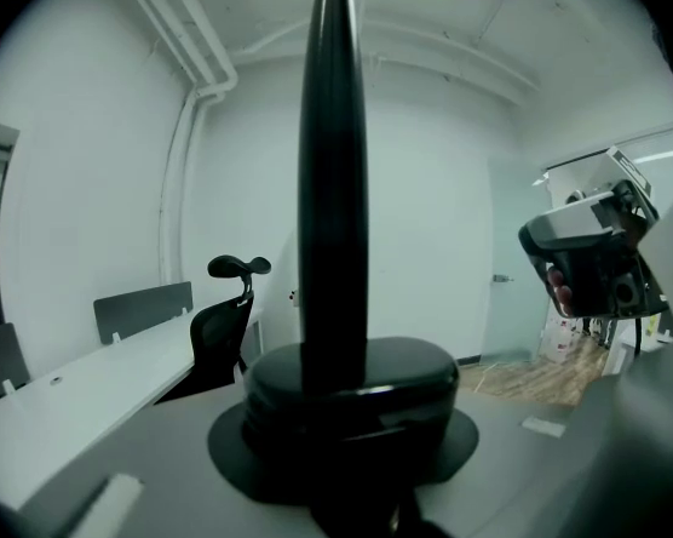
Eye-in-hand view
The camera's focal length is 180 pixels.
distance from camera to the black office chair at 222,327 (metres)	0.7
distance from camera to pixel 418,265 (metres)	1.7
depth of pixel 218,179 (metres)	1.4
pixel 180,198/pixel 465,274 farther from lens	pixel 465,274
pixel 465,274–the black office chair at 222,327 distance (metres)	2.1
pixel 383,207 z-depth (metres)	1.6
pixel 404,196 depth value (metres)	1.6
pixel 218,132 depth (from camera) (metres)	1.4
